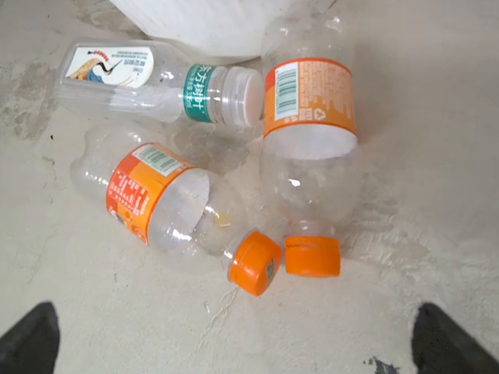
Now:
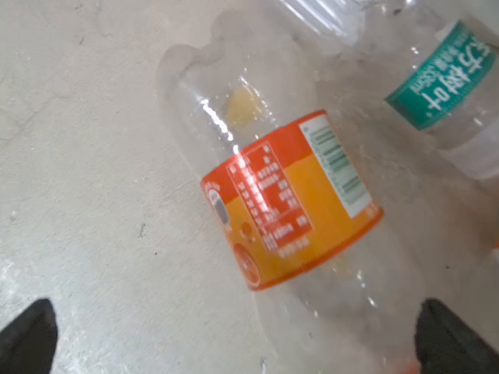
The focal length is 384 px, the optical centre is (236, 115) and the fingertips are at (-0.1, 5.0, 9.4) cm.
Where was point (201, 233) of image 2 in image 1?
[146, 257]
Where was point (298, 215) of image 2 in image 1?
[140, 190]
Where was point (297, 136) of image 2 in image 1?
[131, 158]
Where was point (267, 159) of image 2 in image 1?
[120, 176]
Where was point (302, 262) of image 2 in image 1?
[150, 208]
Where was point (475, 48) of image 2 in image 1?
[201, 71]
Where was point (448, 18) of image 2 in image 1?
[184, 67]
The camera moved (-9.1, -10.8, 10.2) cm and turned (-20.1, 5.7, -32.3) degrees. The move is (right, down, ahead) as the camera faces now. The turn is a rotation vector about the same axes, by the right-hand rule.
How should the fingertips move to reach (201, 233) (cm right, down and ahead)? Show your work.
Same point in image 1: (146, 257)
Lens distortion: small
Without the rotation = (146, 257) rotated by (20.1, -5.7, 32.3) degrees = (85, 46)
Shift in y = 46 − 233 = -187 px
Pixels from centre = 46 − 115 = -69 px
Depth = (focal length × move down − pixels from centre × move ahead) / shift = (384 × (-10.8) − (-69) × 10.2) / (-187) = (-4147.2 − (-703.8)) / (-187) = -3443.4 / (-187) = 18.4 cm
Right of the camera ≈ -1.7 cm
Down from the camera ≈ 5.3 cm
From the fingertips = (right, down, depth) − fingertips = (-1.7, 5.3, 18.4) − (-0.1, 5.0, 9.4) = (-1.6, 0.3, 9.0) cm
Between the fingers? no
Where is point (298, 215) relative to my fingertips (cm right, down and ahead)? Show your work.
Same point in image 1: (140, 190)
Lens distortion: small
Without the rotation = (140, 190) rotated by (20.1, -5.7, 32.3) degrees = (109, -17)
Shift in y = -17 − 215 = -232 px
Pixels from centre = -17 − 115 = -132 px
Depth = (focal length × move down − pixels from centre × move ahead) / shift = (384 × (-10.8) − (-132) × 10.2) / (-232) = (-4147.2 − (-1346.4)) / (-232) = -2800.8 / (-232) = 12.1 cm
Right of the camera ≈ 1.9 cm
Down from the camera ≈ 3.0 cm
From the fingertips = (right, down, depth) − fingertips = (1.9, 3.0, 12.1) − (-0.1, 5.0, 9.4) = (2.0, -2.0, 2.7) cm
Between the fingers? no
